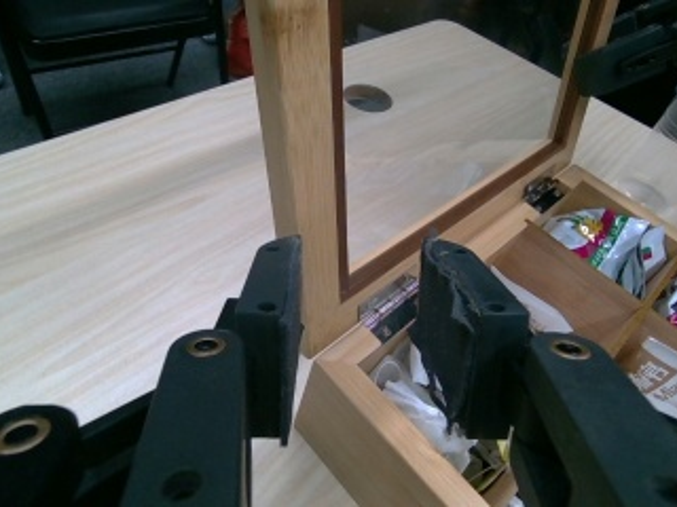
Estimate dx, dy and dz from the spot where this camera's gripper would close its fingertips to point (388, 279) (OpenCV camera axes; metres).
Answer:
(0.015, 0.004, 0.085)

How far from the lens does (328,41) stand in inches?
4.69

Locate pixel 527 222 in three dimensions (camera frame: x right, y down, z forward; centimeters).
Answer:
(10.3, -1.7, 25.4)

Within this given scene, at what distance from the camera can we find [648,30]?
0.759 ft

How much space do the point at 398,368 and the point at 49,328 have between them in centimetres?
18.9

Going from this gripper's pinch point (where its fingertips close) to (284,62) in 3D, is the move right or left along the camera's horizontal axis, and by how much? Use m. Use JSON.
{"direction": "left", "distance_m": 0.019}

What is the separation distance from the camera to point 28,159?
32.0 centimetres

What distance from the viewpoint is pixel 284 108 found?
11.9 cm

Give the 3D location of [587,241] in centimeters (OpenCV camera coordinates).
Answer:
(14.7, -0.7, 27.6)

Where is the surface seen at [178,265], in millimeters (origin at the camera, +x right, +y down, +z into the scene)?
(-100, 7, 285)

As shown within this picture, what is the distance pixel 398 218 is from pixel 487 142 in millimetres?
69

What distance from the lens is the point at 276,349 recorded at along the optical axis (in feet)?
0.258

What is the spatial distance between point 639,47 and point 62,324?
335 millimetres

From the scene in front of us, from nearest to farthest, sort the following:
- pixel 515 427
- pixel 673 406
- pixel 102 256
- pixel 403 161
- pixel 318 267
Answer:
pixel 515 427 → pixel 318 267 → pixel 403 161 → pixel 673 406 → pixel 102 256

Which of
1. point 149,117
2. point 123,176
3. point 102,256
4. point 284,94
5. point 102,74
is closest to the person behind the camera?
point 284,94

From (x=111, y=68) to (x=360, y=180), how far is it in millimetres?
1590

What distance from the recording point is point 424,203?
8.19 inches

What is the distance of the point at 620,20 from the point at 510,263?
153 millimetres

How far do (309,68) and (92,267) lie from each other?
217 millimetres

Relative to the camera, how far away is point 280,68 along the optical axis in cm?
11.3

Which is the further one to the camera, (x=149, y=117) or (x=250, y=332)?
(x=149, y=117)

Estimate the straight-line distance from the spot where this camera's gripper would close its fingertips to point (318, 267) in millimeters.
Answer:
49

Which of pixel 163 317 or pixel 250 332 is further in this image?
pixel 163 317

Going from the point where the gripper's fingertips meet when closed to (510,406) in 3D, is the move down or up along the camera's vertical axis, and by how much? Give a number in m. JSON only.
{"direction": "down", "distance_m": 0.018}

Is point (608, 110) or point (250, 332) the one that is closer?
point (250, 332)

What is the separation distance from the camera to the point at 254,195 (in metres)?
0.337

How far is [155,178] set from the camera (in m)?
0.329
